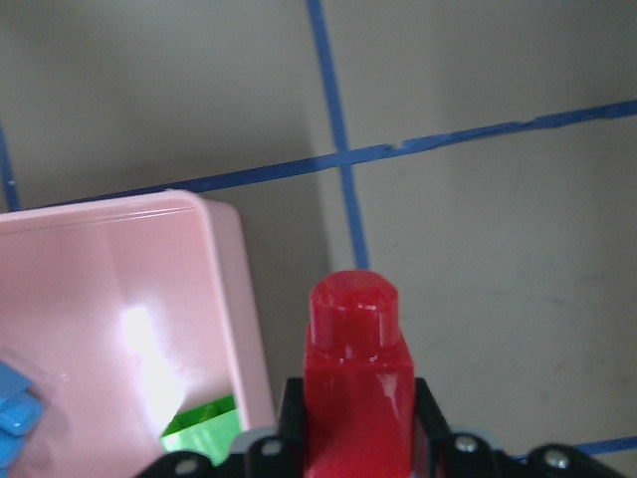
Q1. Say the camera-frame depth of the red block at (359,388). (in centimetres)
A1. Roughly 13 cm from the viewpoint.

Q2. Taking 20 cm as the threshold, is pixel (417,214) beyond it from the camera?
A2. yes

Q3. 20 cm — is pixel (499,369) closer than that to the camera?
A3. no

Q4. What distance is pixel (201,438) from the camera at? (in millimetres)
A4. It's roughly 316 mm from the lens.

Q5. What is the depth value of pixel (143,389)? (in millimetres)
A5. Around 344 mm.

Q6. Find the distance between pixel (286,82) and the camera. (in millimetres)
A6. 314 mm from the camera.

